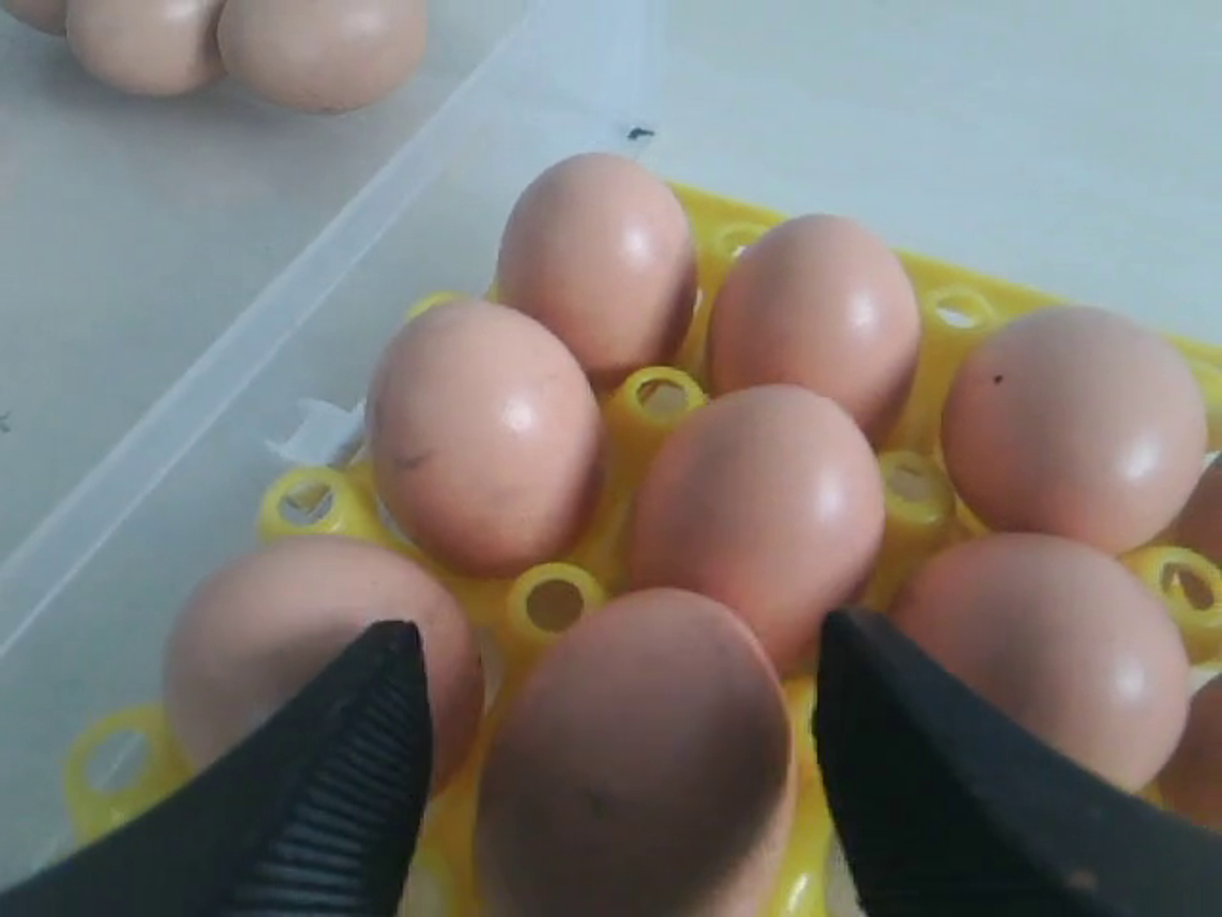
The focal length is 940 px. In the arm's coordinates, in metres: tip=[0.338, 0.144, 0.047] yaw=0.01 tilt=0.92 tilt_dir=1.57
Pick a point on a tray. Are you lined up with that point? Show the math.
Tray: pixel (554, 602)
Spot straight below the gripper: (620, 687)
Gap right in the image ≈ -0.009 m
Gap up in the image ≈ 0.021 m
Image right, in the arm's axes = (cos(yaw), sin(yaw)) = (cos(0.01), sin(0.01)) = (1.000, 0.010)
Image up, in the arm's axes = (-sin(yaw), cos(yaw)) = (-0.010, 1.000)
Move = gap right · image right + gap up · image up = -0.009 · (1.000, 0.010) + 0.021 · (-0.010, 1.000) = (-0.009, 0.021) m
Goal = tip + move = (0.338, 0.144) + (-0.009, 0.021) = (0.329, 0.165) m
Distance to move = √((-0.009)² + 0.021²) = 0.023 m
Lined up (within 0.02 m)? 0.023 ≥ 0.02, so no
